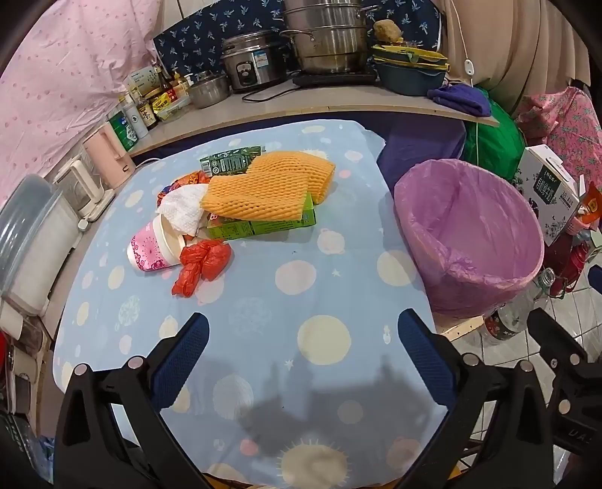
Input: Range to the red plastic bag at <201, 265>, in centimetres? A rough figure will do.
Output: Somewhere near 28 centimetres.
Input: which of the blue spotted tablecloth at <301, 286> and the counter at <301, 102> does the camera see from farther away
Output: The counter is the more distant one.
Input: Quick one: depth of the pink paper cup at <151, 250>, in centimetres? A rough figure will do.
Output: That's 28 centimetres.
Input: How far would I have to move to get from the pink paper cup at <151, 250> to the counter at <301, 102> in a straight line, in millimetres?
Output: Straight line: 544 millimetres.
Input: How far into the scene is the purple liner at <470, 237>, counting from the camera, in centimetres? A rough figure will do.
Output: 36 centimetres.
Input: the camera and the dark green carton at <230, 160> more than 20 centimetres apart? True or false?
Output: true
